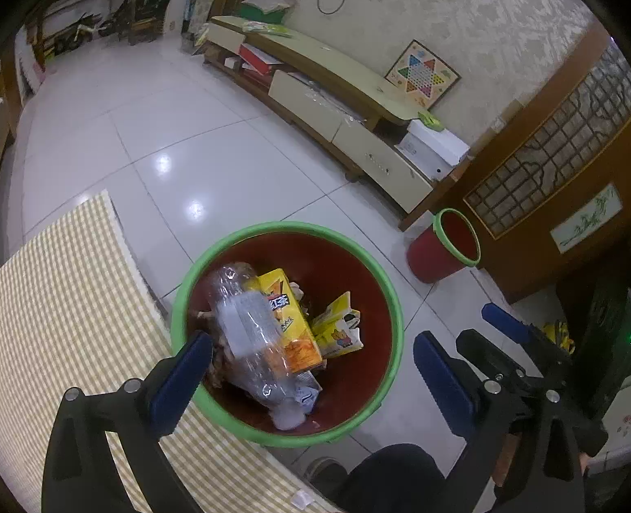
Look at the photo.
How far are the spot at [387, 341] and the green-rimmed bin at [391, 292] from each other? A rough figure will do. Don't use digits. six centimetres
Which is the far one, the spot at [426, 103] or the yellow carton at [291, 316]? the spot at [426, 103]
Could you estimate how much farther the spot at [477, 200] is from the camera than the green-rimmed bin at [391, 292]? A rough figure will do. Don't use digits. seventy-six centimetres
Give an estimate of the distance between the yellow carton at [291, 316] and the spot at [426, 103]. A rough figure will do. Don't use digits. one hundred twenty-two centimetres
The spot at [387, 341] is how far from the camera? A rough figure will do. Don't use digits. twenty-eight centimetres
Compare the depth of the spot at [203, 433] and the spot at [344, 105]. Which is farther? the spot at [344, 105]
